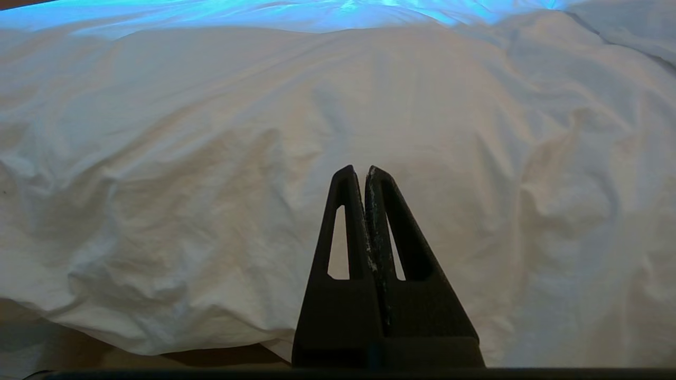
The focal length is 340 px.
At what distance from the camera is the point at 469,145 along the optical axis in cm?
33.4

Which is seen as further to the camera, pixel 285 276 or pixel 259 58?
pixel 259 58

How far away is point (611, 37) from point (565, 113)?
26.7 cm

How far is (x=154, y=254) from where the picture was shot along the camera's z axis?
362mm

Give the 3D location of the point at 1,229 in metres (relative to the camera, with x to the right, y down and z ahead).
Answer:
(-0.358, 0.040, 0.357)

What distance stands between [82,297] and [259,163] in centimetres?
26.1

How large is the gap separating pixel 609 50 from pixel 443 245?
35.3cm

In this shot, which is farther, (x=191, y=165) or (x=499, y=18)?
(x=499, y=18)

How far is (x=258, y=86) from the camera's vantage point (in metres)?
0.401

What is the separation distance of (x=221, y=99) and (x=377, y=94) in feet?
0.580

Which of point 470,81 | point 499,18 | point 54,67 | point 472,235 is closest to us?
point 472,235

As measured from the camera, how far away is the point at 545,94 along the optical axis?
14.64 inches

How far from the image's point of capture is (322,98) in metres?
0.378

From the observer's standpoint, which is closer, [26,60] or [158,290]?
[158,290]

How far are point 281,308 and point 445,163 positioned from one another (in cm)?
22.2

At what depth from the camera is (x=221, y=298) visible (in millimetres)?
361

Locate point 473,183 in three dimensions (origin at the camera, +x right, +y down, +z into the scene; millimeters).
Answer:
(130, -8, 329)

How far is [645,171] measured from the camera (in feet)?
1.073

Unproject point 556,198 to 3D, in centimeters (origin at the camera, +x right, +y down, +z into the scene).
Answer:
(21.7, 0.6, 33.7)

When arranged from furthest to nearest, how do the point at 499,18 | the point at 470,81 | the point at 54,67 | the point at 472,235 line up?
the point at 499,18
the point at 54,67
the point at 470,81
the point at 472,235

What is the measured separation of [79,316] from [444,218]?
1.416 feet

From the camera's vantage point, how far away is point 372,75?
0.394m

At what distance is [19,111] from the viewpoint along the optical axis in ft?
1.256
